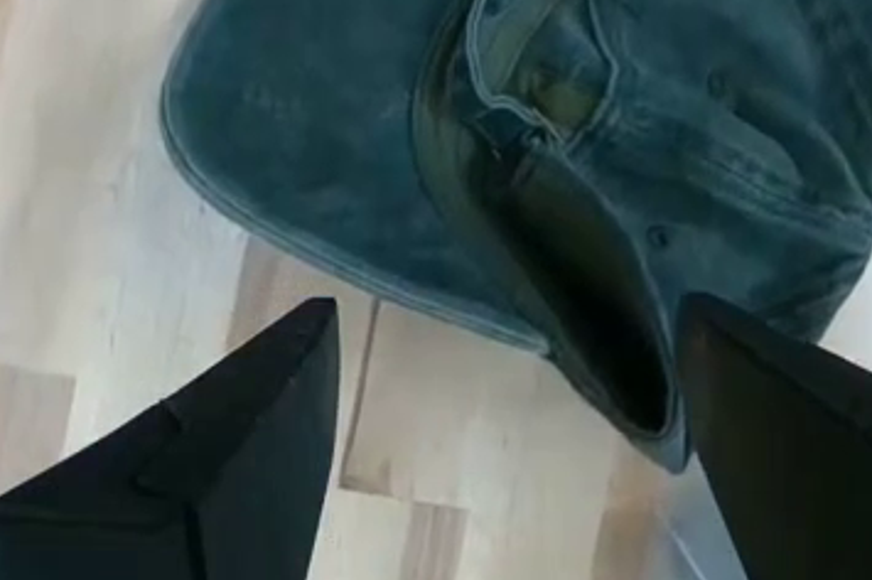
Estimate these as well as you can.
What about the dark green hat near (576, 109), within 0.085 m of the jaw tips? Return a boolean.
False
